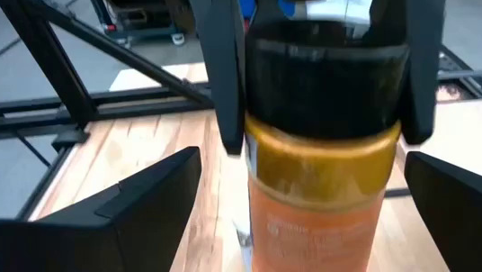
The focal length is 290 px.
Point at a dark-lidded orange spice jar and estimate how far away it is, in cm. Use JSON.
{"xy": [323, 77], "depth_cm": 6.2}
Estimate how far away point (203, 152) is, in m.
0.480
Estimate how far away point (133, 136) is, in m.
0.520
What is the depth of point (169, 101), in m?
0.569
